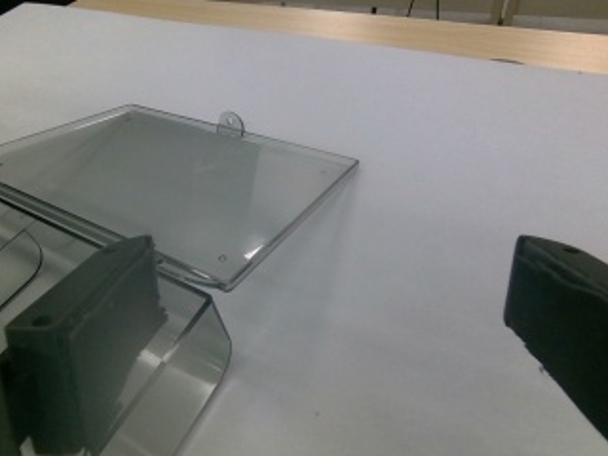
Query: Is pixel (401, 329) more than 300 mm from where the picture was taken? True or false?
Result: false
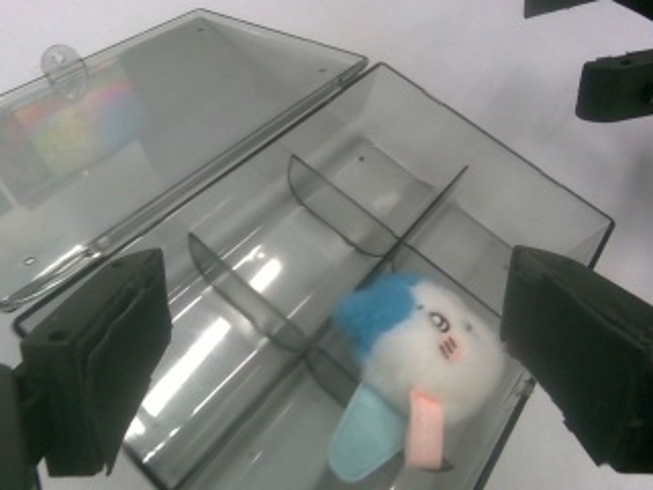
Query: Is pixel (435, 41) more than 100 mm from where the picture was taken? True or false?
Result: true
